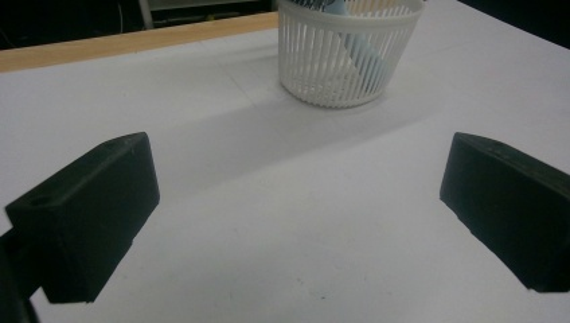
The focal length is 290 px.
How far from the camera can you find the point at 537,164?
0.068 meters

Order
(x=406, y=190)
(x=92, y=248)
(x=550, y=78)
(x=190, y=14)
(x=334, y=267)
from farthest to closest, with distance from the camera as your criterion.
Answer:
(x=190, y=14) > (x=550, y=78) > (x=406, y=190) > (x=334, y=267) > (x=92, y=248)

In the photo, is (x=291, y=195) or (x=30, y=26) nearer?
(x=291, y=195)

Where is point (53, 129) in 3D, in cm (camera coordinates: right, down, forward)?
(-19.5, -2.6, 24.4)

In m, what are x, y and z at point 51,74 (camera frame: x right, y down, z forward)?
(-0.240, -0.089, 0.298)

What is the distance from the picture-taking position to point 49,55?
0.356 metres

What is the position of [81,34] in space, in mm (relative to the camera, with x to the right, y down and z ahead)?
(-945, -591, 1345)

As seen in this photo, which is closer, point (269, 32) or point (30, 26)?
point (269, 32)

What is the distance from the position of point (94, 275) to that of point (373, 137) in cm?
25.5

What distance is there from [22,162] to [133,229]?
213mm

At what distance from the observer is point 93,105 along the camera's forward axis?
0.271m

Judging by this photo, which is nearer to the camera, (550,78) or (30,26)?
(550,78)

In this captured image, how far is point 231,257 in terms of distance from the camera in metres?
0.184

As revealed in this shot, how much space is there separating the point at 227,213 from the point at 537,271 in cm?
17.2

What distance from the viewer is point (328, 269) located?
184 mm

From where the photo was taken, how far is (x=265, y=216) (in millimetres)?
207

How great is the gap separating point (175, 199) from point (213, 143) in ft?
0.209

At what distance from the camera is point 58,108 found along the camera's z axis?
0.263 meters

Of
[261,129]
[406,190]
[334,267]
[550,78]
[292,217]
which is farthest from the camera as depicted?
[550,78]

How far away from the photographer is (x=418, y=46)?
43.2 centimetres

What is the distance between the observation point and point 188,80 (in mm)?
316

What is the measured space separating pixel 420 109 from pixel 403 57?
12.2 centimetres

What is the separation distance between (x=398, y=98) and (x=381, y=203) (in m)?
0.157
